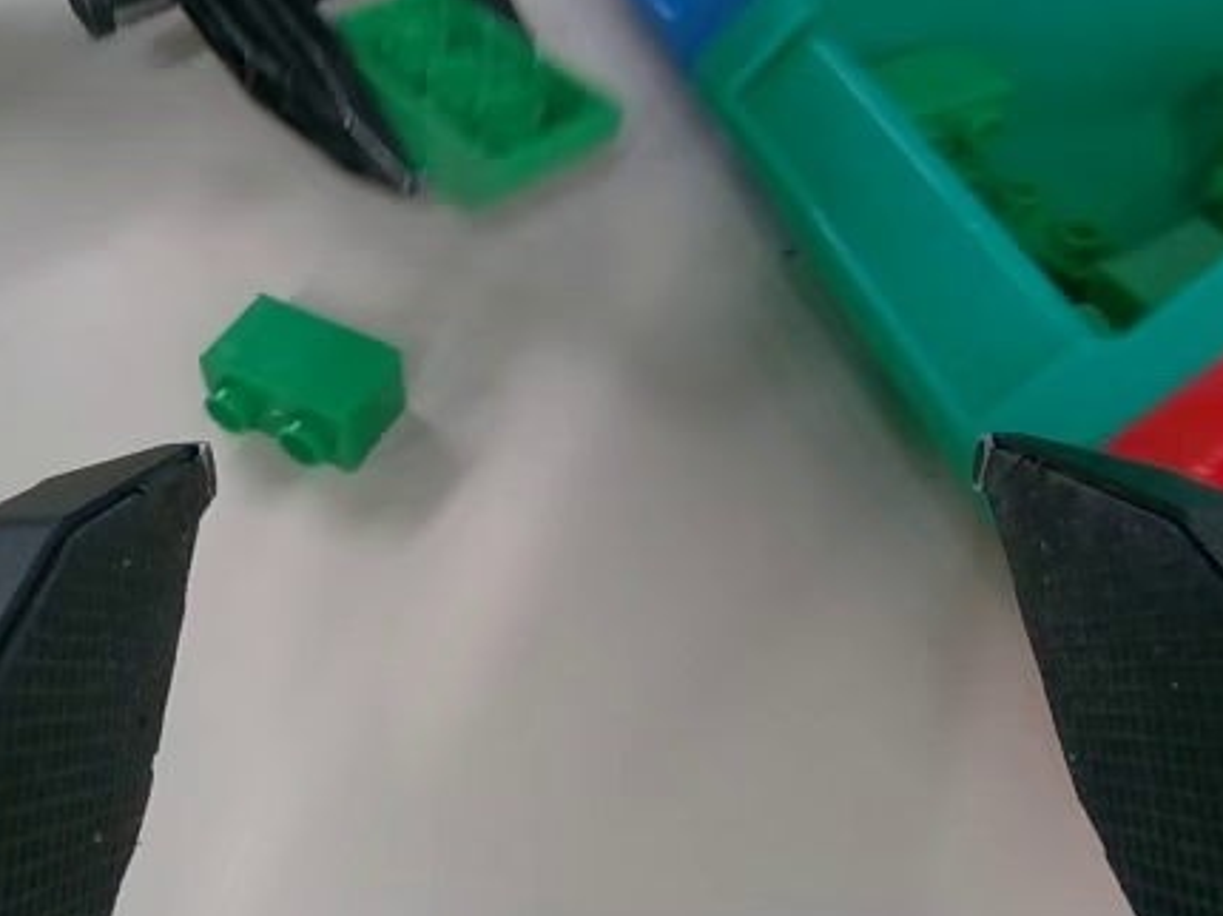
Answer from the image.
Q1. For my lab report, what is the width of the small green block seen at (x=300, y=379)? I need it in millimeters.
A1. 24mm

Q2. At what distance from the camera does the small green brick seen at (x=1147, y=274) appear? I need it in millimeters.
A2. Roughly 218mm from the viewpoint.

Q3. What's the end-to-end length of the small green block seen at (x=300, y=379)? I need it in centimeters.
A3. 3.5cm.

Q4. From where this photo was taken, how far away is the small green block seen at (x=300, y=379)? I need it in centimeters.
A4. It's 19.9cm away.

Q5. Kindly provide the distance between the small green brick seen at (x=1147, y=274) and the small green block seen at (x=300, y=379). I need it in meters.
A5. ~0.163m

